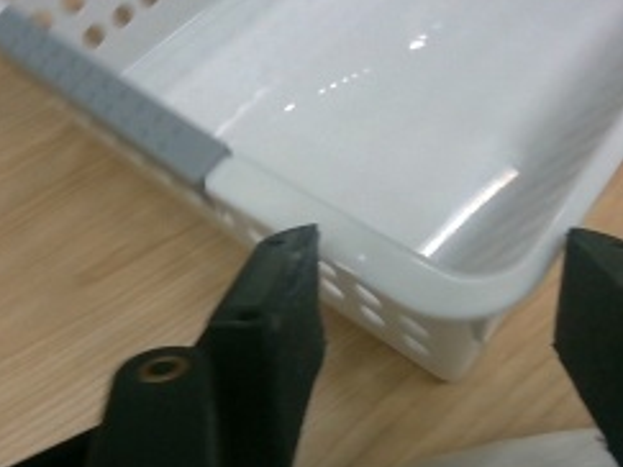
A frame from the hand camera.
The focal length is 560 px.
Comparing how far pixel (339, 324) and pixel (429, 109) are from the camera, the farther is pixel (429, 109).
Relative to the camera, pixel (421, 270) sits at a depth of 10 centimeters.
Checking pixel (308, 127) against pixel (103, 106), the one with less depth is pixel (103, 106).
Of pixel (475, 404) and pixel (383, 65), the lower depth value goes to pixel (475, 404).
